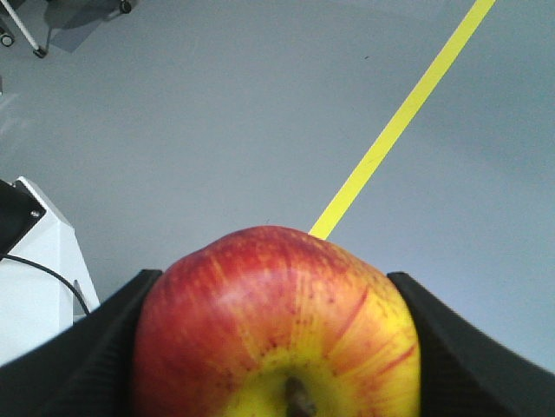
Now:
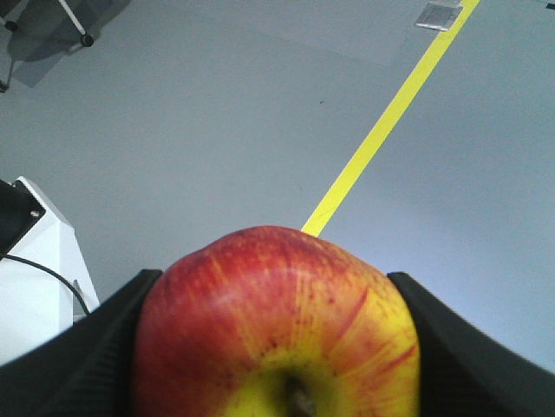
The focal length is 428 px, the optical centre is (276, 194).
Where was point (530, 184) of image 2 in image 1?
out of view
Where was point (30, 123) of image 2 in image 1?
[72, 86]
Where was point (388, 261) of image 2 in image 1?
[440, 200]
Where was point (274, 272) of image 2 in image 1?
moved
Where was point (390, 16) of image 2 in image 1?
out of view
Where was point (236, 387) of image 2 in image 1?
moved
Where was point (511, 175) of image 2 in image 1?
out of view
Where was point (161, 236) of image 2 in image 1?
[209, 185]
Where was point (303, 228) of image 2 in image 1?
[352, 174]
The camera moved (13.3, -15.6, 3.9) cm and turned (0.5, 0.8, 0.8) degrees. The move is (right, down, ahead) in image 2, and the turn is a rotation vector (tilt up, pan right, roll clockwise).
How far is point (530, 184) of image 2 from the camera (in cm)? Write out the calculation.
Match in image 1: out of view, so can't triangulate
Estimated depth ~ 110.8 cm
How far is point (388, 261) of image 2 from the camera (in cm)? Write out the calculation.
Match in image 1: (440, 200)
Lens distortion: small
With the camera's turn undone = (440, 200) rotated by (-0.5, -0.8, -0.8) degrees = (433, 201)
Shift in y = 201 - 261 = -60 px
Pixels from centre = 201 - 194 = 7 px
Depth = (focal length * move down - pixels from centre * move ahead) / shift = (428 * (-15.6) - 7 * 3.9) / (-60) = (-6676.8 - 27.3) / (-60) = -6704.1 / (-60) = 111.7 cm
